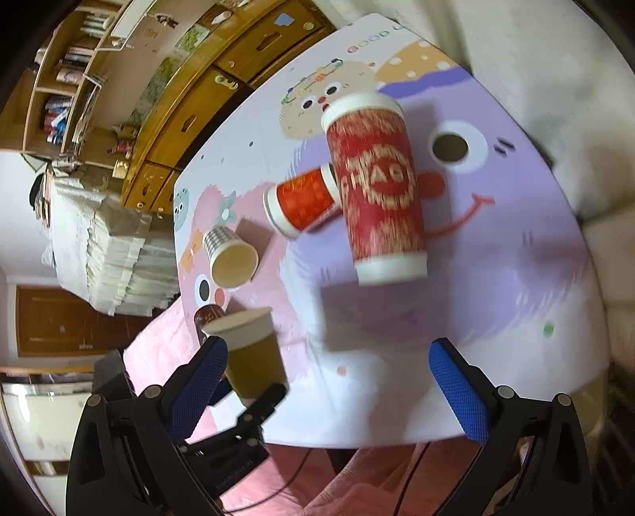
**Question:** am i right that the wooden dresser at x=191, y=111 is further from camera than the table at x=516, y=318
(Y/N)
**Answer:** Y

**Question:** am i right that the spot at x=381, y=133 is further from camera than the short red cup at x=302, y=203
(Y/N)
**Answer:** N

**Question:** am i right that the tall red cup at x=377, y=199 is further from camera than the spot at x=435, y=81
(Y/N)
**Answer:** N

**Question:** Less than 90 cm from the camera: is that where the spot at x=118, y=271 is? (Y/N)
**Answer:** N

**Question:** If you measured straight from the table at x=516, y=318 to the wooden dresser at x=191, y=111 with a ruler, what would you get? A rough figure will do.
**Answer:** 41 in

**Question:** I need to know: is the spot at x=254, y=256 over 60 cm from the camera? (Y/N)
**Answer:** N

